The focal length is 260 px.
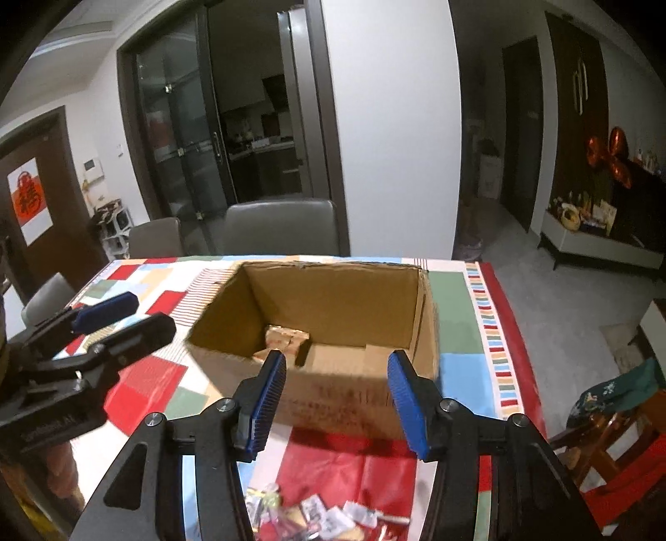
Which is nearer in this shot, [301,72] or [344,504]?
[344,504]

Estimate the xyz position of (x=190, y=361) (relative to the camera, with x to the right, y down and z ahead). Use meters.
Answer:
(-0.258, 0.132, 0.388)

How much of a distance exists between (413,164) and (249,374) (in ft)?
3.962

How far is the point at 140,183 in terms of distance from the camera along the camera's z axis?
142.0cm

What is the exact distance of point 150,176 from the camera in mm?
1477

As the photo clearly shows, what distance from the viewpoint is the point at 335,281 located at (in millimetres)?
307

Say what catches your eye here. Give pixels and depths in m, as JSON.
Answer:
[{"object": "patchwork tablecloth", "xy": [458, 299], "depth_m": 0.441}]

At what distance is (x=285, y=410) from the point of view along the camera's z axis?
0.247 m

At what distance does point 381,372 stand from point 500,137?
348.9 cm

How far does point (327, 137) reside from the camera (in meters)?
1.102

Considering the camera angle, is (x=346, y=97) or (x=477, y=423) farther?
(x=346, y=97)

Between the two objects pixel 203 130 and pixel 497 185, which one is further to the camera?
pixel 497 185

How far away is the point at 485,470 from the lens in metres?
0.204

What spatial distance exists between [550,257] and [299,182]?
3081mm

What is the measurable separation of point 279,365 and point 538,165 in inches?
110.30

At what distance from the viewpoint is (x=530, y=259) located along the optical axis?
1725 millimetres

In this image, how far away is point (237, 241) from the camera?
28.35 inches

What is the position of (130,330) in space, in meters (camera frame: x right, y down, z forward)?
(-0.103, 0.022, 0.097)
